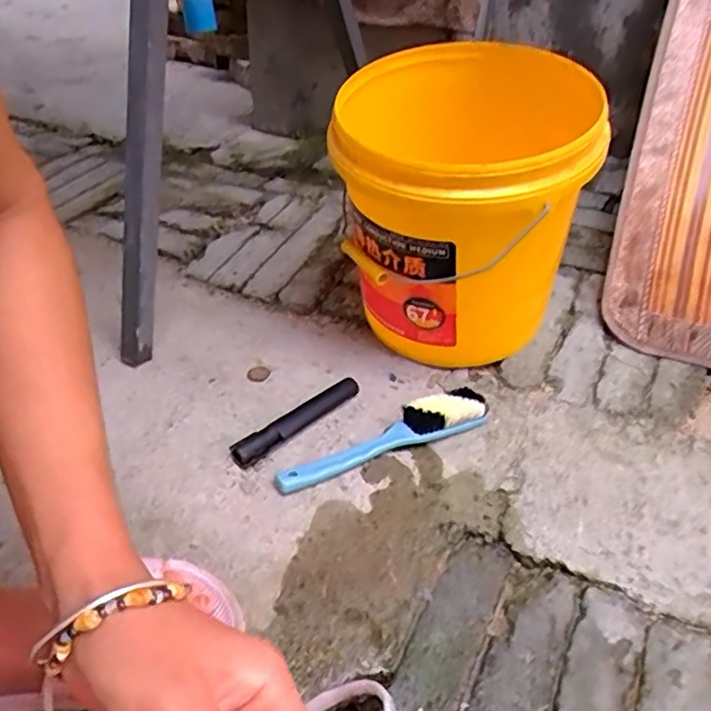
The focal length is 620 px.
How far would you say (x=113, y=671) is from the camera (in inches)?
8.79

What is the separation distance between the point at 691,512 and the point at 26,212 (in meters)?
0.575

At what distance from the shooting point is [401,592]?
50.4 centimetres

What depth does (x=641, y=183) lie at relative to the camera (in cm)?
84.0

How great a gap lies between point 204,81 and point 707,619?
1428 mm

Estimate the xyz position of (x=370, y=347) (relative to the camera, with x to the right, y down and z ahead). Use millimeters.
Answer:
(19, -10, 768)

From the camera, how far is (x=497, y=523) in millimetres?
551

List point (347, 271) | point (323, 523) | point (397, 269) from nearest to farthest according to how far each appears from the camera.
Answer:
point (323, 523)
point (397, 269)
point (347, 271)

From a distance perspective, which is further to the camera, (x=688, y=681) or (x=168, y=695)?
(x=688, y=681)

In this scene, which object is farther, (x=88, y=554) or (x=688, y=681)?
(x=688, y=681)

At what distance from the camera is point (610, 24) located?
1.058 m

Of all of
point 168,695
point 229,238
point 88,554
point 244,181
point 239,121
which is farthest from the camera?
point 239,121

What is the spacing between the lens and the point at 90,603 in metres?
0.237

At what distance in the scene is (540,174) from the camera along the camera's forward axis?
0.550 metres

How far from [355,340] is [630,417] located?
32.5 cm

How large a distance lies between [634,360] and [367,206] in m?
0.371

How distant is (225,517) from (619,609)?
13.07 inches

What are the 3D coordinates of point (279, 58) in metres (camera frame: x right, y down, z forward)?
(-0.144, -0.559, 1.173)

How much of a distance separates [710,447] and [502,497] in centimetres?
23.5

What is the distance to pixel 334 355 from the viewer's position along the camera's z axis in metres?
0.747

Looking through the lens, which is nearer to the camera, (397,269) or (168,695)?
(168,695)

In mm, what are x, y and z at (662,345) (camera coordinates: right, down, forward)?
(364, -12, 739)

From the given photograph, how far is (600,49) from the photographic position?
1.038 meters
